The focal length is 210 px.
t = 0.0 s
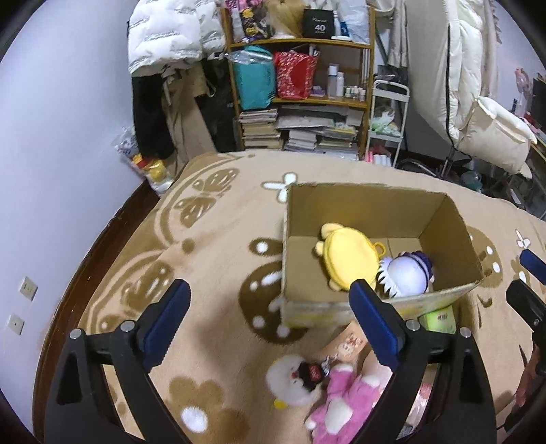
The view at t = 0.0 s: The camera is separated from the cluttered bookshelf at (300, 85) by 85.2 centimeters.
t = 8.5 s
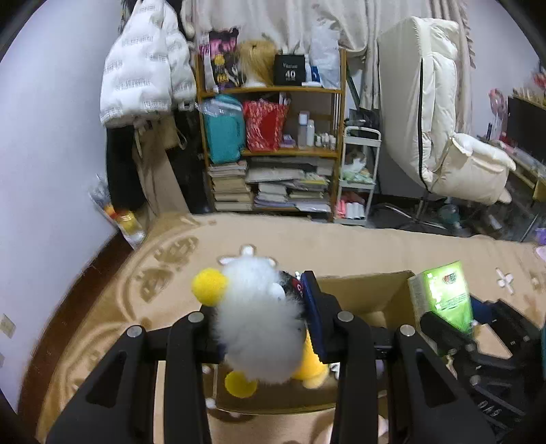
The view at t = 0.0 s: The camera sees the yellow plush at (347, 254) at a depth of 25.0 centimeters.
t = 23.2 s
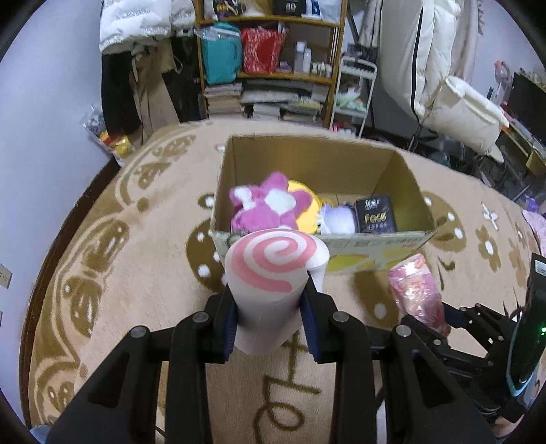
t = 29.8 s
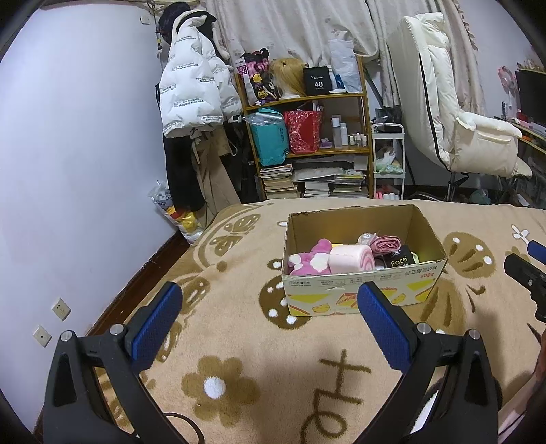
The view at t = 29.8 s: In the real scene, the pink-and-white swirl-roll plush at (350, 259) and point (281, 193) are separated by 105.1 centimeters, point to point.
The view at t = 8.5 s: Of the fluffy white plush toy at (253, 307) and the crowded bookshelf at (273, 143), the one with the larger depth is the crowded bookshelf.
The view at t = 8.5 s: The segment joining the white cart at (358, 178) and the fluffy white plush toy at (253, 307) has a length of 104.1 centimeters.
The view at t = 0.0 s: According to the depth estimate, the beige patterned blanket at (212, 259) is 31.0 centimeters from the camera.
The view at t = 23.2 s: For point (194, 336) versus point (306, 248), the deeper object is point (306, 248).
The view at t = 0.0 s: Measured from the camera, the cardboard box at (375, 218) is 27.8 centimeters away.
